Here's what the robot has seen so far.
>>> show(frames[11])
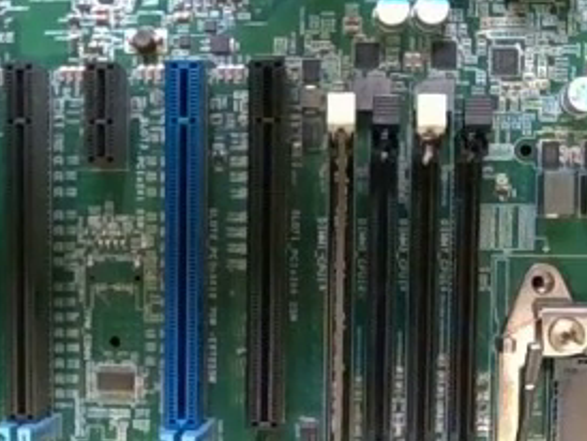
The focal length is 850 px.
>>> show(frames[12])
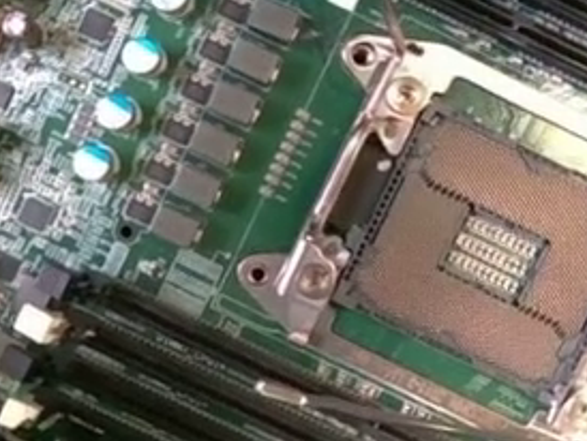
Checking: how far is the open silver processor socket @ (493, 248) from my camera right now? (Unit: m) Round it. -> 0.20
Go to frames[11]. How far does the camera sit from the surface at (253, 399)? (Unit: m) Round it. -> 0.20
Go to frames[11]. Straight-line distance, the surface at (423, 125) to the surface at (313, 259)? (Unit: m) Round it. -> 0.04
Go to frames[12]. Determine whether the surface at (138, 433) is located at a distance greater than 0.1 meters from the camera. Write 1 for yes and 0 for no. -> 1
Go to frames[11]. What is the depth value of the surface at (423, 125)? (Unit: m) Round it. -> 0.19
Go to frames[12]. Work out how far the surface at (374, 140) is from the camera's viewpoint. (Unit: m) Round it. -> 0.20
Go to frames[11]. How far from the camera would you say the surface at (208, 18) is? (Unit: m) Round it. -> 0.22
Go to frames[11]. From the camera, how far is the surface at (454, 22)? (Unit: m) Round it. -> 0.21
